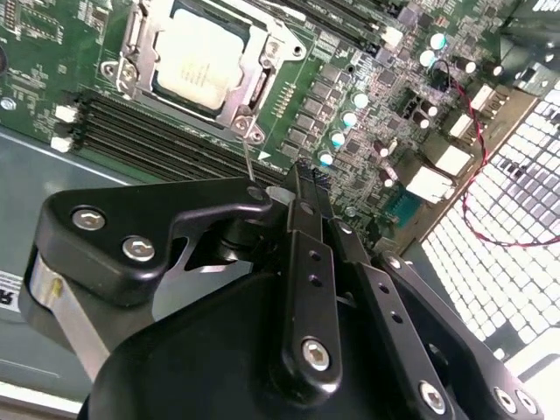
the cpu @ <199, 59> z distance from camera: 7.4 inches
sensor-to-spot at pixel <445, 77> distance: 7.3 inches
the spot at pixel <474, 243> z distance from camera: 6.9 inches
